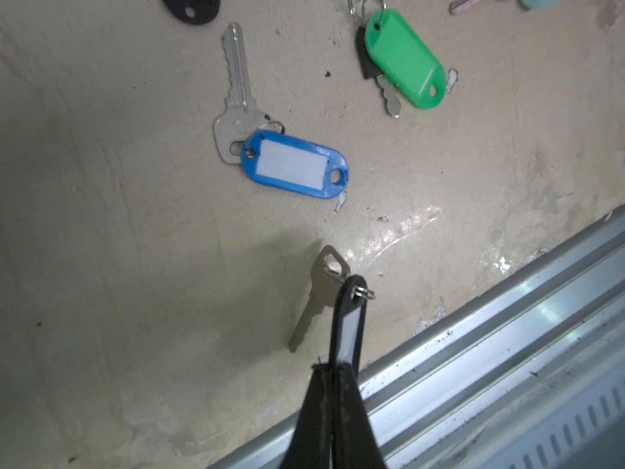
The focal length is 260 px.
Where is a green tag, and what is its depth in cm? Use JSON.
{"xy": [406, 59], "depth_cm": 11.8}
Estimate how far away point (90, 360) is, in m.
0.11
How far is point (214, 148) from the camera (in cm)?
10.9
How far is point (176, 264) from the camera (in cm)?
11.1
